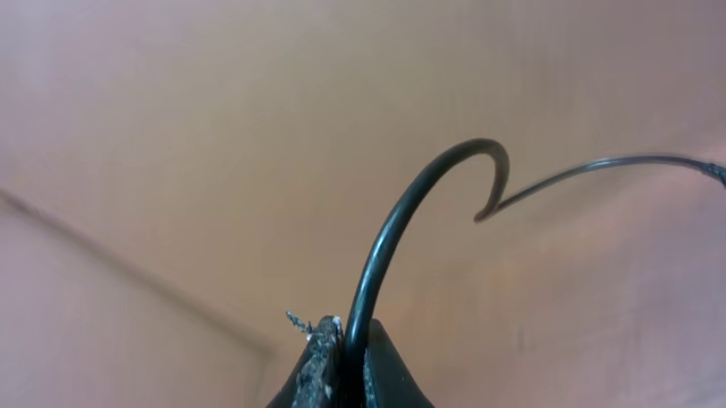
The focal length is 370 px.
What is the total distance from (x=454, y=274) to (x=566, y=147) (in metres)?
0.27

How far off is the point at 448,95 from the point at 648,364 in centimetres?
34.7

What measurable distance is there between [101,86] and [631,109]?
2.214ft

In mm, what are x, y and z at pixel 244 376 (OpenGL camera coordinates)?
(-276, -420, -876)

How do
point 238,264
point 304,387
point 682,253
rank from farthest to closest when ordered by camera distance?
point 238,264, point 682,253, point 304,387

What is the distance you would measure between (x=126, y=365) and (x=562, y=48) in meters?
0.91

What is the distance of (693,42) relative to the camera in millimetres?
382

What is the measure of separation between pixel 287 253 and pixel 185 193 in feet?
0.65

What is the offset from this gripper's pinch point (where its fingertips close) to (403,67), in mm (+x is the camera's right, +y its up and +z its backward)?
(52, 194, -339)

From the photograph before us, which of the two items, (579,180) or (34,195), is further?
(34,195)

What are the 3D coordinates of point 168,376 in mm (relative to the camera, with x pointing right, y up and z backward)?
(-404, -370, -770)

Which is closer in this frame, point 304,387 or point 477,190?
point 304,387

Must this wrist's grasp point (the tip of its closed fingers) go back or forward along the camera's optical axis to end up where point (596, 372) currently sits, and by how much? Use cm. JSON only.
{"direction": "forward", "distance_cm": 28.4}

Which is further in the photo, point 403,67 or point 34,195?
point 34,195

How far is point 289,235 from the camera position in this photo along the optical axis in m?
0.63

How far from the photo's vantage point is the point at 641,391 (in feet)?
1.12

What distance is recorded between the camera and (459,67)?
427 millimetres

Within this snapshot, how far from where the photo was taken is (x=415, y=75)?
43.8 cm

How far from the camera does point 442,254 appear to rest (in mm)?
618

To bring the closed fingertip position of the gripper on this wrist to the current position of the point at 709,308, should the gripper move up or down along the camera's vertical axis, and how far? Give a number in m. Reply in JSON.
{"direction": "down", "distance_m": 0.065}

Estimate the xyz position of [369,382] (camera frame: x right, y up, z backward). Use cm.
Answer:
(0.2, -3.2, -6.4)

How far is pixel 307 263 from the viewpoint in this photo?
2.204 ft

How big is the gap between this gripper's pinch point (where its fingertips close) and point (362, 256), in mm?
553

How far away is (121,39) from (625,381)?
674 millimetres

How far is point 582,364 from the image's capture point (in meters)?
0.39

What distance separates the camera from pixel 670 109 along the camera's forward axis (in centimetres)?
42.7

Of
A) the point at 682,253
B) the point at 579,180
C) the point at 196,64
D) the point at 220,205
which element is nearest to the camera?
the point at 682,253
